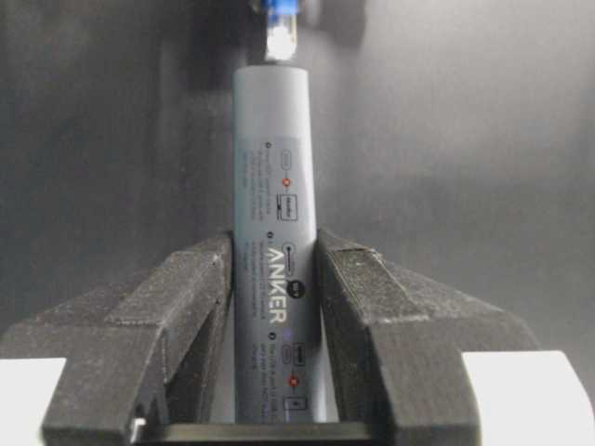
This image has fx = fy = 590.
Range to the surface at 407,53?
24.7 centimetres
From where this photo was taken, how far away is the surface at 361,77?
24.6 centimetres
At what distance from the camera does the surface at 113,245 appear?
22.3 centimetres
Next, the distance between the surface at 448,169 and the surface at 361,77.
5.4 centimetres
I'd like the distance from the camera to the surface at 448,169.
25.1 centimetres
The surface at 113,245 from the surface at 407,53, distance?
14.3 centimetres
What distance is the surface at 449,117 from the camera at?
25.2 centimetres
